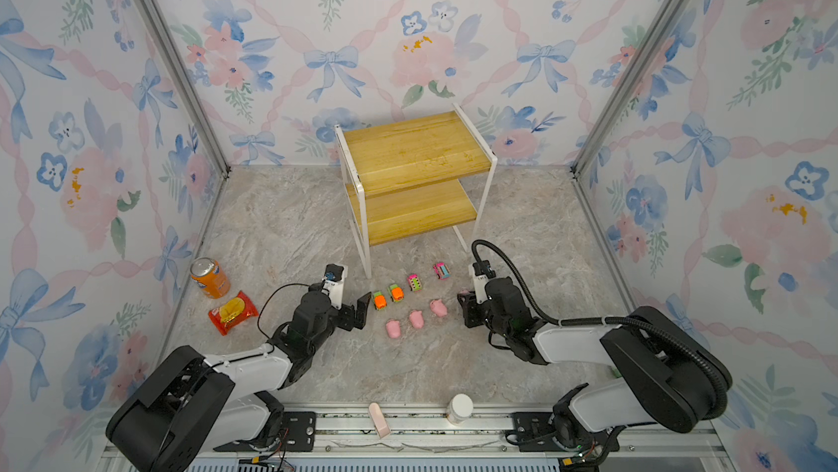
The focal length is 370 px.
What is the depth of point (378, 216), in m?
0.905
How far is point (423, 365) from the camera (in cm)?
84.2
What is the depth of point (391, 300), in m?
0.931
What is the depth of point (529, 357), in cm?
67.6
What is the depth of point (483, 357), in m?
0.851
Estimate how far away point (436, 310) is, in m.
0.909
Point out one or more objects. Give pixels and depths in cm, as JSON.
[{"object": "pink eraser block", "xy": [374, 406], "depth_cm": 75.7}, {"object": "white bottle cap", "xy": [461, 408], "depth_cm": 71.6}, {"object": "wooden two-tier white-frame shelf", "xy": [402, 179], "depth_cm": 74.8}]
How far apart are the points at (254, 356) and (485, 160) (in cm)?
57.1
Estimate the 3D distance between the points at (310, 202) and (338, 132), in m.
0.391
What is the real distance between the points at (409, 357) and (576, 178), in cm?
83.2
